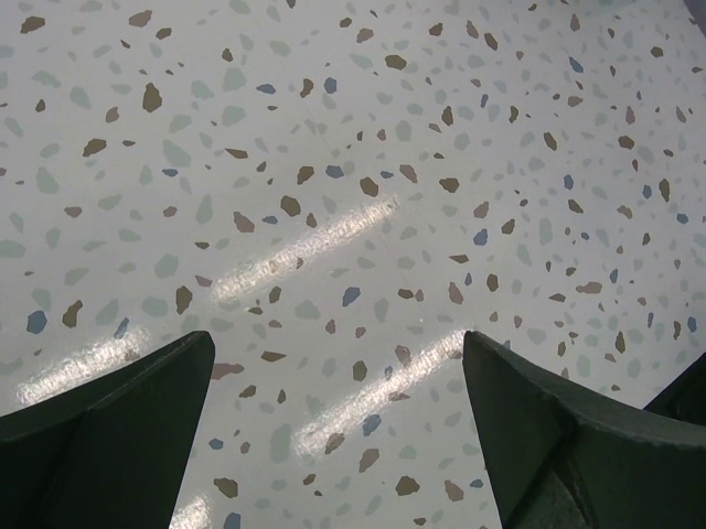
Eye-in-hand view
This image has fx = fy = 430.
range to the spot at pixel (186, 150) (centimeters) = 33.9
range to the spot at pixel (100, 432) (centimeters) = 8.3
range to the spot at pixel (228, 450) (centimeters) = 30.9
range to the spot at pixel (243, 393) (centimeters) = 31.9
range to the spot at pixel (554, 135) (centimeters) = 43.7
